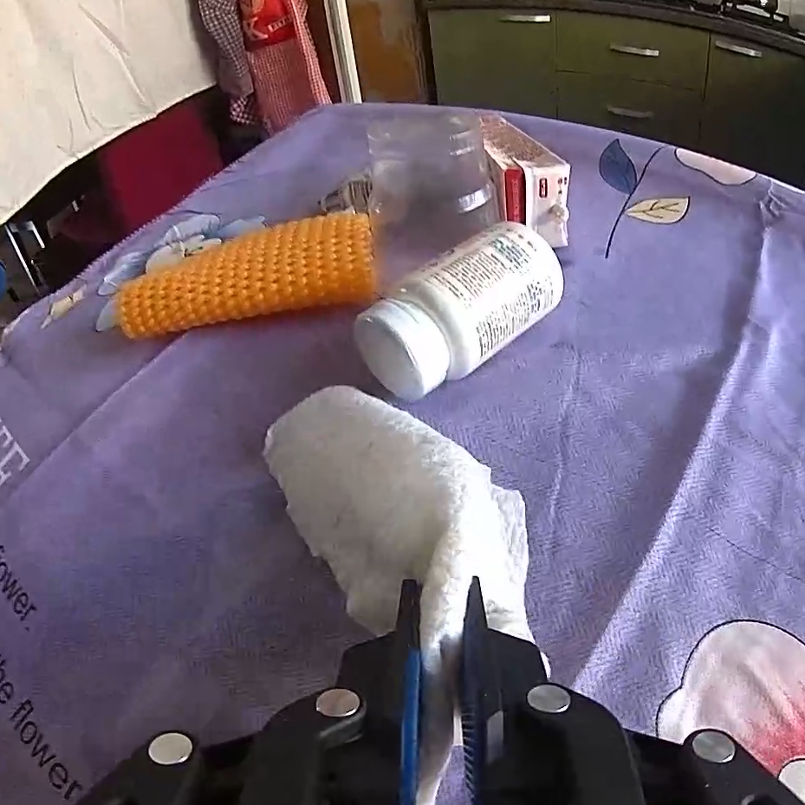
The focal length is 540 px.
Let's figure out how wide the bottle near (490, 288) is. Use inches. 1.7
